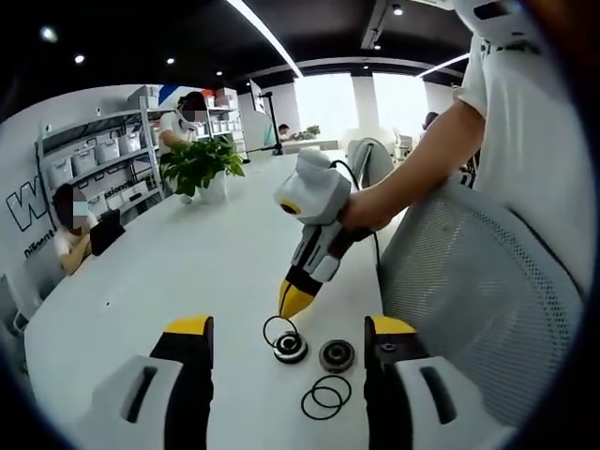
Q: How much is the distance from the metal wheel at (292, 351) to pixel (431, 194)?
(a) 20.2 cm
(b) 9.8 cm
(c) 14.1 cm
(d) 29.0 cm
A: d
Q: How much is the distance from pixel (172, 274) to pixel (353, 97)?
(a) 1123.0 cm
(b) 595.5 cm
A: b
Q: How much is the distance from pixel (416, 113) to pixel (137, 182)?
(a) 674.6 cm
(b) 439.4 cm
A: a
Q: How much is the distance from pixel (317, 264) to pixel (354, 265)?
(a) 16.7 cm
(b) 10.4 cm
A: a
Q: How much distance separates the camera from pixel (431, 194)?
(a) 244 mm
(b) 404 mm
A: a
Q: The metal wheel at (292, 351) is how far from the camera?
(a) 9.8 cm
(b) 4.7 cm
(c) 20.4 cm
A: c
